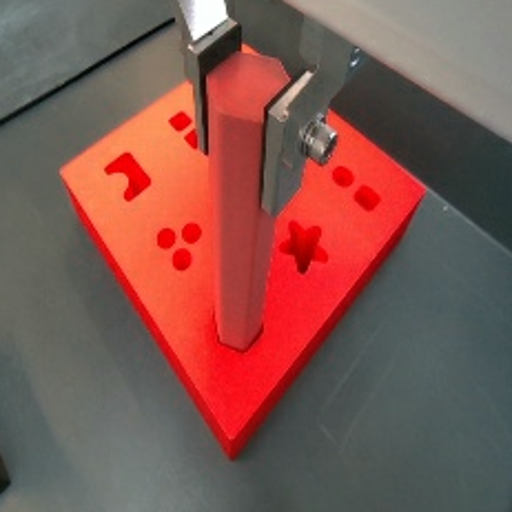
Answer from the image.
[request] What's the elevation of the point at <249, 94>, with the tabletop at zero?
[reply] 188 mm
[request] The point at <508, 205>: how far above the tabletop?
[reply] 29 mm
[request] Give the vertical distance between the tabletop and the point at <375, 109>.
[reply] 28 mm
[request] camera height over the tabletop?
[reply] 263 mm
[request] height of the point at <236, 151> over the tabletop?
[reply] 176 mm
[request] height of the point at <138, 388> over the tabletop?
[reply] 0 mm
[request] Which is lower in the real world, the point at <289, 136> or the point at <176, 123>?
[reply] the point at <176, 123>
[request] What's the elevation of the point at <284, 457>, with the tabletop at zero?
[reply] 0 mm
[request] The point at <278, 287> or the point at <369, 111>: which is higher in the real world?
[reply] the point at <278, 287>
